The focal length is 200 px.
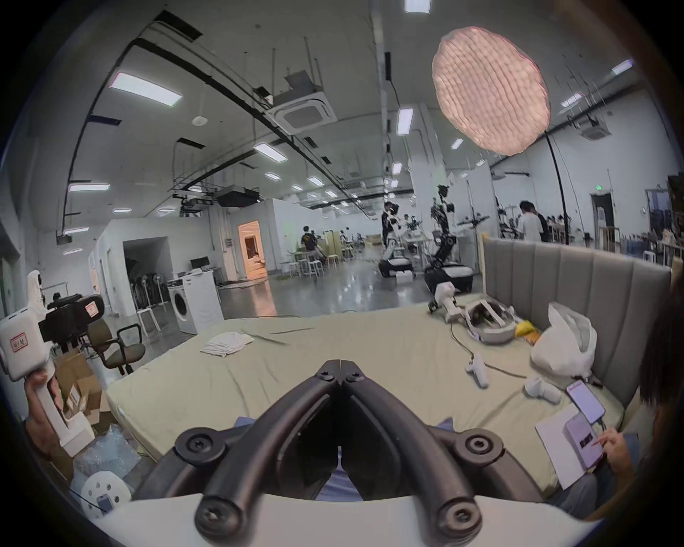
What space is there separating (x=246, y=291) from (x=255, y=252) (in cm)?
296.2

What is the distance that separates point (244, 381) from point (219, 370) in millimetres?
183

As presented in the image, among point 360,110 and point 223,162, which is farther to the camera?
point 223,162

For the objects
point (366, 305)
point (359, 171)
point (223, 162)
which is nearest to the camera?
point (366, 305)

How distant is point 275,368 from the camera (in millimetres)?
737

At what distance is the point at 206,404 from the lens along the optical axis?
505mm

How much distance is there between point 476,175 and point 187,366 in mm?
3906

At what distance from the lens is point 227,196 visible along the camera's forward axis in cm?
614.3

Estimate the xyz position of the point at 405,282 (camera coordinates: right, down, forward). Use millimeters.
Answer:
(1173, 162, 3654)

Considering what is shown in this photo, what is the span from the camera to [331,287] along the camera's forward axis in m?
4.271

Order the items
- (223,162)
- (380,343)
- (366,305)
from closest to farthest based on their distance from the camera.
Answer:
(380,343)
(366,305)
(223,162)

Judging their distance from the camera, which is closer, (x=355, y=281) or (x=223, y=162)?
(x=355, y=281)

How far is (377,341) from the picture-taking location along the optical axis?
85.8 centimetres

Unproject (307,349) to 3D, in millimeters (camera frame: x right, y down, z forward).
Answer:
(-157, 346, 877)

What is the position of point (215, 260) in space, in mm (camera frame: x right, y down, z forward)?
(-5276, -558, 7381)

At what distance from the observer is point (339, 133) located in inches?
259.04

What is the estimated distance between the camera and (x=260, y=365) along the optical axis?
0.764 m

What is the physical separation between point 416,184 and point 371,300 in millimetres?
4579

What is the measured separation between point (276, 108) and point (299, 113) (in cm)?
43.0

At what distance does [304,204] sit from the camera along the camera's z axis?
8.325 metres

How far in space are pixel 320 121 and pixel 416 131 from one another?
12.954 ft

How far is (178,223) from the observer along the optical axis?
19.521ft

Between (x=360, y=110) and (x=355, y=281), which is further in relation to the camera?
(x=360, y=110)
